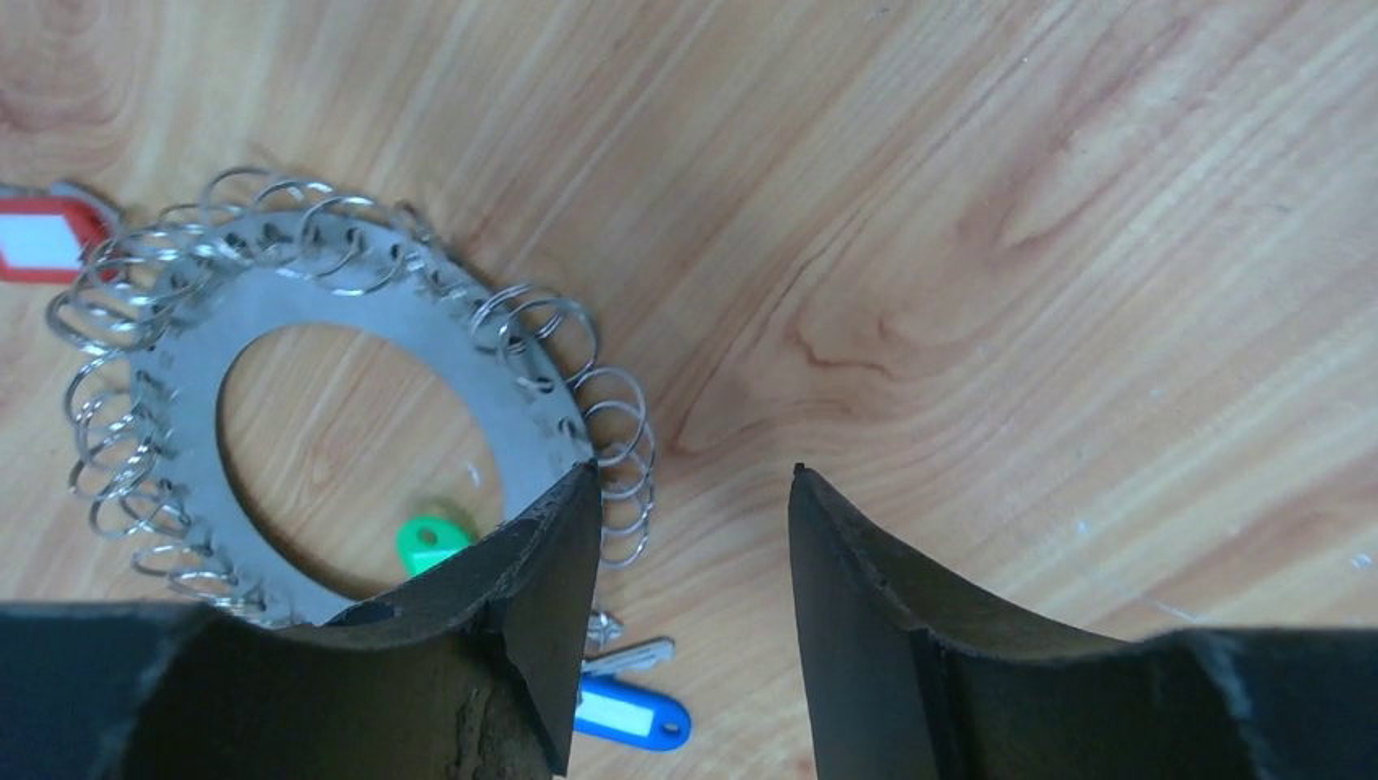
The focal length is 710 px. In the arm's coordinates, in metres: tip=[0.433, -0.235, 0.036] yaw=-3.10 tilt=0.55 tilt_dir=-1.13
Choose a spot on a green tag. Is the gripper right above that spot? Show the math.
Green tag: at (433, 537)
Where the gripper would land: (715, 437)
Error right in the image: about -0.078 m
Error up in the image: about -0.039 m
Image right, in the arm's axes = (cos(yaw), sin(yaw)) = (cos(-3.10), sin(-3.10)) = (-0.999, -0.042)
Image up, in the arm's axes = (-sin(yaw), cos(yaw)) = (0.042, -0.999)
Move = error right * image right + error up * image up = -0.078 * (-0.999, -0.042) + (-0.039) * (0.042, -0.999) = (0.076, 0.042) m
Goal = tip + move = (0.433, -0.235) + (0.076, 0.042) = (0.509, -0.193) m
Distance to move = sqrt(0.076^2 + 0.042^2) = 0.087 m
Lined up (within 0.02 m)? 0.087 >= 0.02, so no
